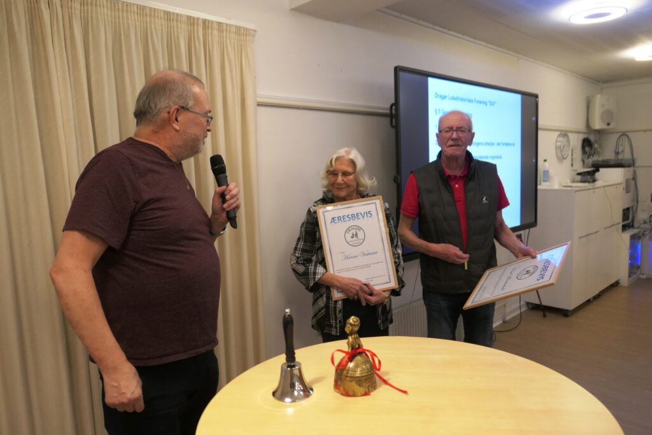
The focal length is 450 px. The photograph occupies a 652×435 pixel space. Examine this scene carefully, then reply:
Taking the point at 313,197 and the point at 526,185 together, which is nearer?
the point at 313,197

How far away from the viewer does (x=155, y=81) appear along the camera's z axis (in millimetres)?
1348

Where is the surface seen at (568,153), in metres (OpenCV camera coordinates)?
(3.03, -0.79, 5.58)

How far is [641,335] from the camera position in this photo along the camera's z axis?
378 cm

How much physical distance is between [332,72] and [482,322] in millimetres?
1642

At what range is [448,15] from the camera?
3.18 meters

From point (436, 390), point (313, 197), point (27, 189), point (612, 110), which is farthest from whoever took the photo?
point (612, 110)

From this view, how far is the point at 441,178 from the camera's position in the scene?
84.7 inches

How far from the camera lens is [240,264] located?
219 centimetres

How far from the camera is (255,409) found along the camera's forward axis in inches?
43.1

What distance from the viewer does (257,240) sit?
2.23 metres

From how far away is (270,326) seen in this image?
2428 mm

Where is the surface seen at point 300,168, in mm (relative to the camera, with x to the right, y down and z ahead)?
(-143, -278, 2537)

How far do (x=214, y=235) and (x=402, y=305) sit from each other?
1.92m

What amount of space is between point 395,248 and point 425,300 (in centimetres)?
37

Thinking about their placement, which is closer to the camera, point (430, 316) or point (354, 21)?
point (430, 316)

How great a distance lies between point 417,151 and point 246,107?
4.05 feet

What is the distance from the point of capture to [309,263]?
6.56 feet

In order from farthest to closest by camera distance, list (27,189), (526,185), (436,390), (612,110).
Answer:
1. (612,110)
2. (526,185)
3. (27,189)
4. (436,390)

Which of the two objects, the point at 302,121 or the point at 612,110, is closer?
the point at 302,121

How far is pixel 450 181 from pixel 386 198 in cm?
92

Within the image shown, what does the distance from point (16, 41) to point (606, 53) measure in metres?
5.06

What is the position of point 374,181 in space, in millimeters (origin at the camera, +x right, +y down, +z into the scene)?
(234, -177, 2178)
